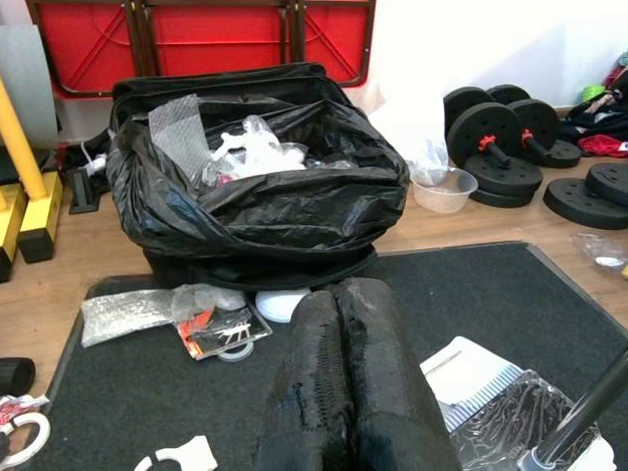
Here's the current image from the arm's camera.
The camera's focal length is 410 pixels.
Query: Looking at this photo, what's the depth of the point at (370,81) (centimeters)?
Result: ~127.7cm
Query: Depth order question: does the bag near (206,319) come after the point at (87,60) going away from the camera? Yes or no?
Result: no
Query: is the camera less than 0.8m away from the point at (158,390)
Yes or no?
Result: yes
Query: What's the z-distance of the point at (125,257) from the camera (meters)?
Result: ~0.854m
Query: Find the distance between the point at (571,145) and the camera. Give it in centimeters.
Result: ~134.7cm
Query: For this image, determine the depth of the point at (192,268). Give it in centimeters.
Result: ~66.4cm
